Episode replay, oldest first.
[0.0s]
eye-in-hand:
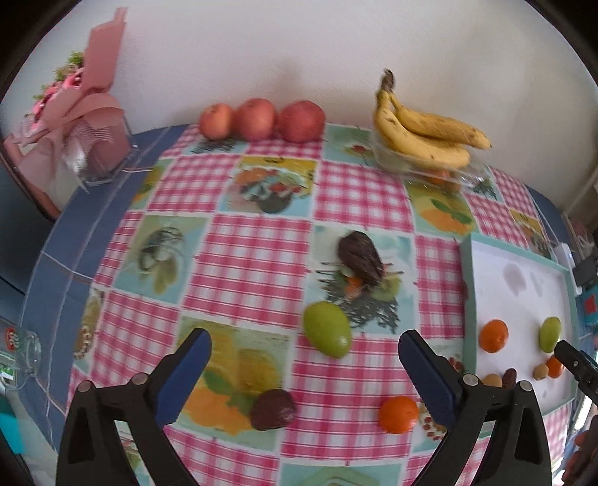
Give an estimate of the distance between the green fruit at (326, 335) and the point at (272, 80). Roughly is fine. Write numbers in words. Forty-two centimetres.
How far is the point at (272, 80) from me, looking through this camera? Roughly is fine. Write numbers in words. Thirty-two centimetres.
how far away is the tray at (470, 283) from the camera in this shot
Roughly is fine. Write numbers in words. Twenty centimetres.
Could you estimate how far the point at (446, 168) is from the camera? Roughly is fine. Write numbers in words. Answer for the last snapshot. Twenty-five centimetres.
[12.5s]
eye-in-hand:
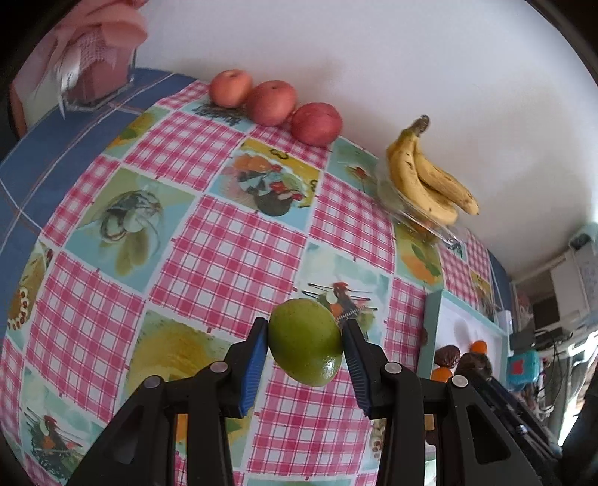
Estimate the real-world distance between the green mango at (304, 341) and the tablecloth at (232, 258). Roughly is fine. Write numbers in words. Thirteen centimetres.
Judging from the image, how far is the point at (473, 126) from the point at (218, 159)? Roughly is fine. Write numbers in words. Forty-three centimetres.
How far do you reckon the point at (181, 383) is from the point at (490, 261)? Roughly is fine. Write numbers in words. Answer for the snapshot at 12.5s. Sixty-nine centimetres.
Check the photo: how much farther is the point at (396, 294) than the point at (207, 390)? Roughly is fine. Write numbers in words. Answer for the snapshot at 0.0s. Five centimetres.
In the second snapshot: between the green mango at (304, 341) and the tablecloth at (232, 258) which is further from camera The tablecloth.
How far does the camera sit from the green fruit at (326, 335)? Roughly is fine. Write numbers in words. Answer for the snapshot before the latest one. Seventeen centimetres.
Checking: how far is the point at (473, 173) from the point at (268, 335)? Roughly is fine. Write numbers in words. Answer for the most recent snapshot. Fifty centimetres.
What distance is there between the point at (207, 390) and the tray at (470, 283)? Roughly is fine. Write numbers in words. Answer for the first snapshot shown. Twenty-eight centimetres.
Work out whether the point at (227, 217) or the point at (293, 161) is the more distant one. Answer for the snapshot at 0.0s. The point at (293, 161).
